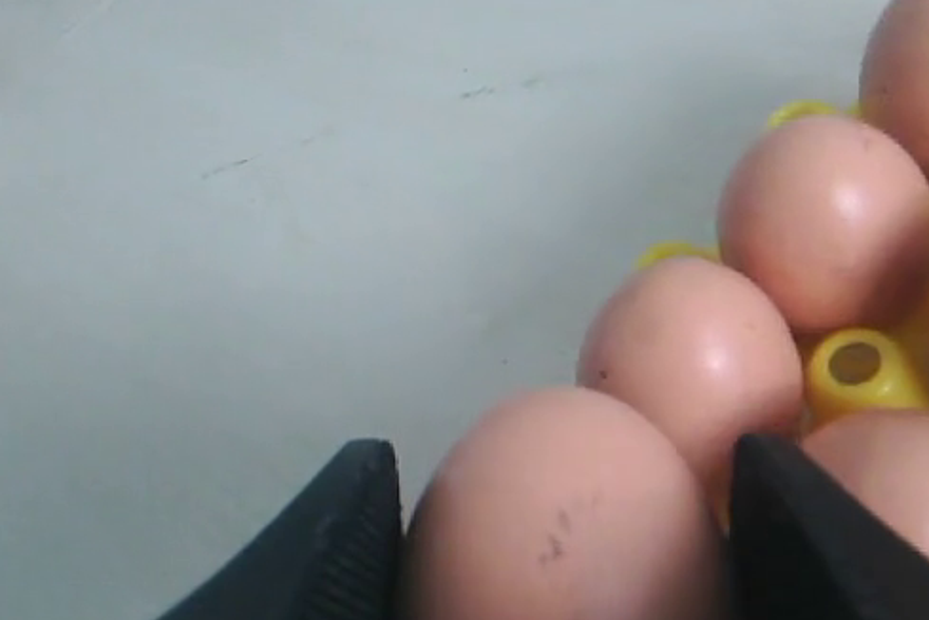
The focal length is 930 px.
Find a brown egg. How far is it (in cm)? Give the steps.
Position in the image: (565, 586)
Opposite edges: (403, 562), (724, 562)
Span in pixels = 724 - 403 = 321 px
Physical span ≈ 3.6 cm
Depth = focal length * physical span / span in pixels = 930 * 3.6 / 321 = 10.4 cm
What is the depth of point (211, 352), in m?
0.331
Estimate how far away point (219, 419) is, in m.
0.307
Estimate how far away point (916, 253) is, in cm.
17.4
